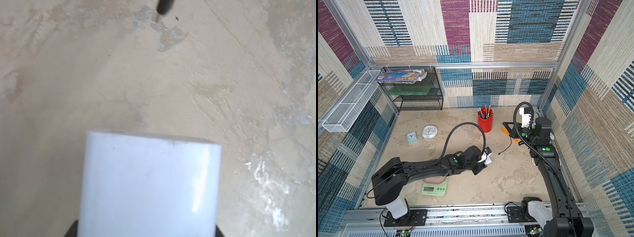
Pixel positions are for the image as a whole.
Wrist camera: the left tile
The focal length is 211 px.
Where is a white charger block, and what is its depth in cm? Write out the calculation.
Location: (147, 205)
Endpoints: (80, 209), (215, 222)
Size in the image = √((215 − 80)² + (222 − 209)²) = 136 px
Actual size ≈ 4.5 cm
Distance = focal length × actual size ÷ size in the image = 211 × 4.5 ÷ 136 = 7.0 cm
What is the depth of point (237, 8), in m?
0.21
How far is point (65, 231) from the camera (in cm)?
16.6
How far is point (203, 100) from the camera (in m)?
0.19
